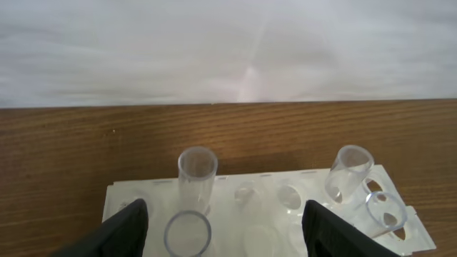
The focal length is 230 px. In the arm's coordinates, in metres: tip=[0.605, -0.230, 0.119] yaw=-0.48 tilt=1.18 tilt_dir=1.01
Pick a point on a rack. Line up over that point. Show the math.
Rack: pixel (228, 187)
Going straight down, the gripper lands at: (214, 236)
Error right in the image ≈ 0.005 m
Error up in the image ≈ 0.026 m
Image right, in the arm's axes = (cos(yaw), sin(yaw)) = (cos(-0.48), sin(-0.48)) = (0.887, -0.462)
Image up, in the arm's axes = (-sin(yaw), cos(yaw)) = (0.462, 0.887)
Move = error right × image right + error up × image up = 0.005 × (0.887, -0.462) + 0.026 × (0.462, 0.887) = (0.016, 0.021) m
Goal = tip + move = (0.605, -0.230) + (0.016, 0.021) = (0.621, -0.209) m
Length of the move = √(0.016² + 0.021²) = 0.026 m
Lined up to begin with (within 0.02 m)? 0.026 ≥ 0.02, so no
